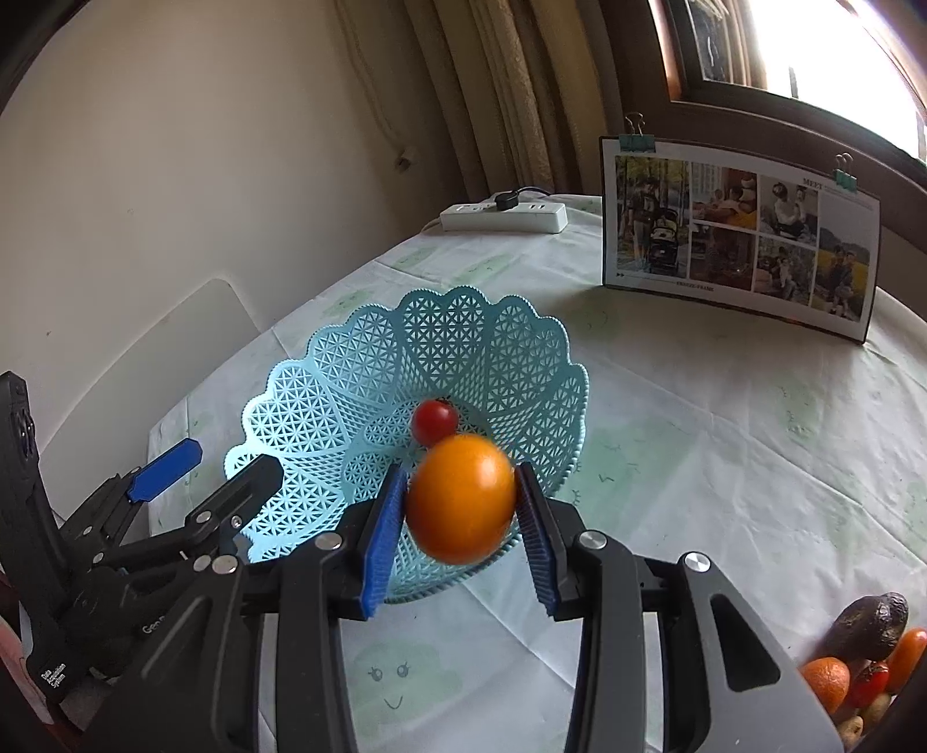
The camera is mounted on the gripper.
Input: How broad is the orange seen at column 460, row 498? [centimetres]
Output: 3.4
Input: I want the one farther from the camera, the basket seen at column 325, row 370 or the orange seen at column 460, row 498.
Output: basket
